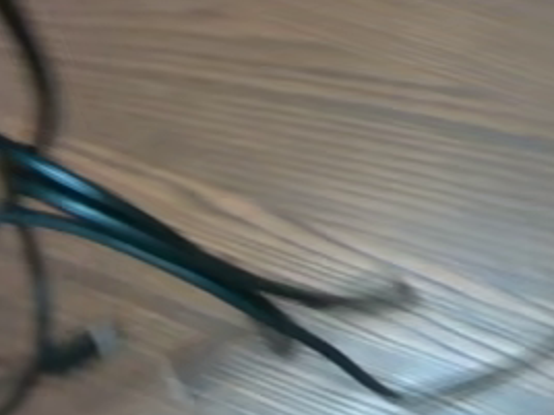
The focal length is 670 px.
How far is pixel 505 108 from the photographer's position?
417 mm

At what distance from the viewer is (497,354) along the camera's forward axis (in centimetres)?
36.2

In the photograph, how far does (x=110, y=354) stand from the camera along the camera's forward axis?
1.294 ft

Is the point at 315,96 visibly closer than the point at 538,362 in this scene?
No

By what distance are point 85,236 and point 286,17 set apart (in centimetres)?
19.3

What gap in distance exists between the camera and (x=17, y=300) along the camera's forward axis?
1.359 feet

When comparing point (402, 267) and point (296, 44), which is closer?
point (402, 267)

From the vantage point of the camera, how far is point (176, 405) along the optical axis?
0.38 meters

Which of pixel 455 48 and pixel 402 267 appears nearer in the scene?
pixel 402 267

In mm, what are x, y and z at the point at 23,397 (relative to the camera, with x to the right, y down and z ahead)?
(-138, 106, 393)

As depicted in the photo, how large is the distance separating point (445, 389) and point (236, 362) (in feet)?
0.39

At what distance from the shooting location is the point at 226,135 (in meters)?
0.44

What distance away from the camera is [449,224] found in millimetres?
393

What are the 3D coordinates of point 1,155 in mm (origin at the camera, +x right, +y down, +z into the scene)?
(-168, -32, 451)

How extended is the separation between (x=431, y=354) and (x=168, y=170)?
0.20 meters

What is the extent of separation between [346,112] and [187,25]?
12.6cm

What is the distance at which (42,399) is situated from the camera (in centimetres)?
39.1

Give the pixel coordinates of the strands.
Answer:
[125,230]
